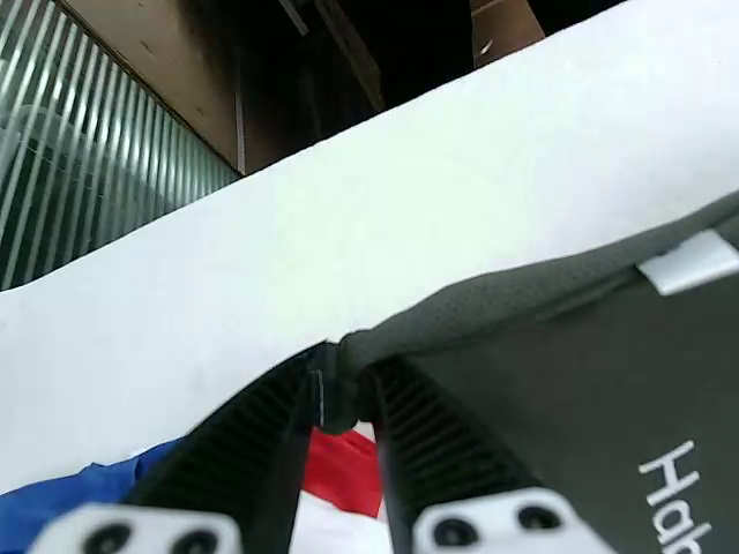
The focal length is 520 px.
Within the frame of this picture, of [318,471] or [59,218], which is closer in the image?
[318,471]

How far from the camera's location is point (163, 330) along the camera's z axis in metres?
0.386

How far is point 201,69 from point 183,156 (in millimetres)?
307

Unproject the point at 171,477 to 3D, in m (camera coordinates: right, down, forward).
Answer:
(-0.032, 0.032, 0.084)

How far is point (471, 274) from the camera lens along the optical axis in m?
0.306

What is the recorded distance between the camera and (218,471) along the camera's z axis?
3.42 inches

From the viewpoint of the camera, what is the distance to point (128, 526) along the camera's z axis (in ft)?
0.234

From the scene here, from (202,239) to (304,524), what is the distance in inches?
9.62

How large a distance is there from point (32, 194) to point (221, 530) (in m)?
0.809

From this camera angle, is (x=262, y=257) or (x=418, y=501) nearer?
(x=418, y=501)

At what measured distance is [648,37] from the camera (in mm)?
329

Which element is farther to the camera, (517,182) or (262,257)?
(262,257)

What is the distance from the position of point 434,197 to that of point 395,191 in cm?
3.0

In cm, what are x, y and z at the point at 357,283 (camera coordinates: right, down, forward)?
(-0.7, 0.5, 33.5)

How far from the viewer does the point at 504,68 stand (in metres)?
0.366

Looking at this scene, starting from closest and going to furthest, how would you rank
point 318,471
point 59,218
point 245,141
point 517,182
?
point 318,471 → point 517,182 → point 59,218 → point 245,141

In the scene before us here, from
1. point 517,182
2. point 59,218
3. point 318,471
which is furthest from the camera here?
point 59,218

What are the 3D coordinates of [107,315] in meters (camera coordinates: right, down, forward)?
(-0.208, 0.032, 0.418)

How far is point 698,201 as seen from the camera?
0.273m

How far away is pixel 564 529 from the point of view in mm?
73

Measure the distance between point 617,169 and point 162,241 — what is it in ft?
1.117

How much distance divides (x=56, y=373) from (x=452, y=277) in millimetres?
322

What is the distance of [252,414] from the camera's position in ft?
0.334
